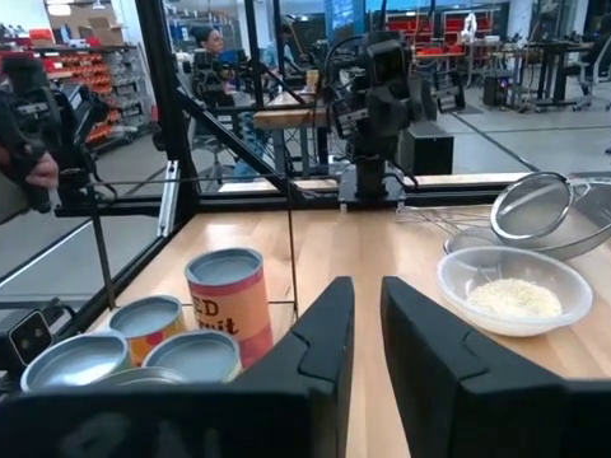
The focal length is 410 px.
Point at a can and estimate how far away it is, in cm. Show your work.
Pixel: (223, 272)
Opposite edges: (193, 313), (268, 304)
Apparent size = sqrt((268 - 193)^2 + (313 - 304)^2) = 76 px
Real size: about 6.0 cm
Distance = focal length * real size / apparent size = 410 * 6.0 / 76 = 32.4 cm
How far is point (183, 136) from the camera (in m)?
0.770
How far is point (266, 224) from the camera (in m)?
0.752
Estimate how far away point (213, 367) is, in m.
0.276
